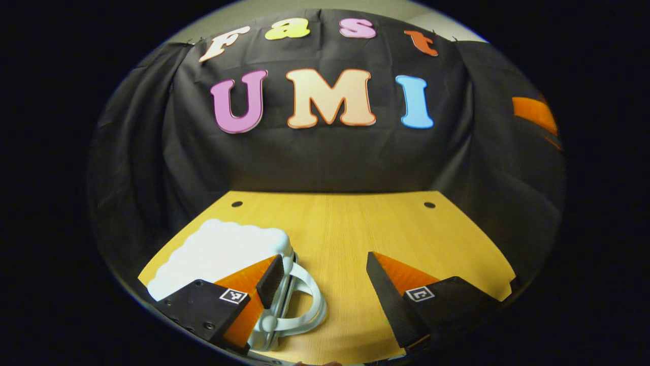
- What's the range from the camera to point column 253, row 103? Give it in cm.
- around 52 cm
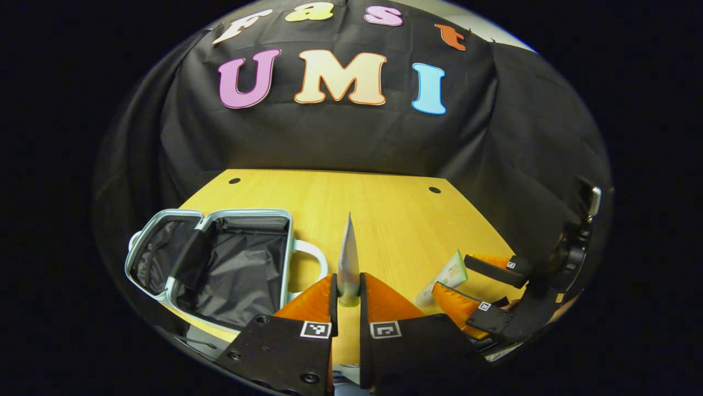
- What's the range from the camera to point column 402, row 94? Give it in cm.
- around 55 cm
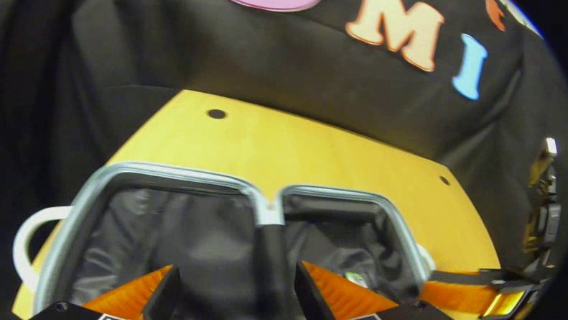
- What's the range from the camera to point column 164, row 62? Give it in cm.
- around 56 cm
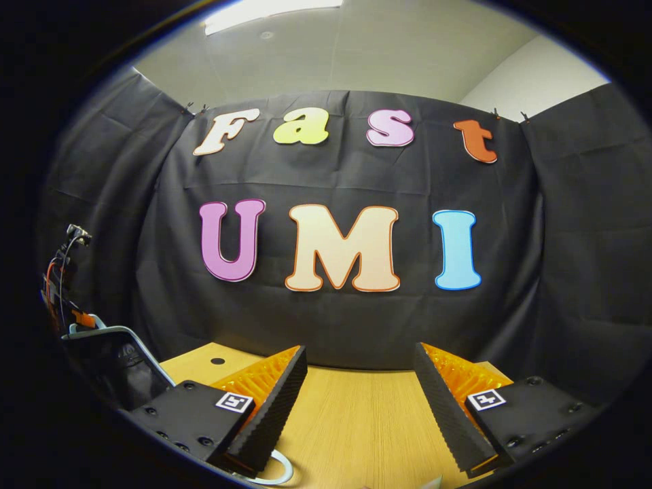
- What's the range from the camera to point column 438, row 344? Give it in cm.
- around 60 cm
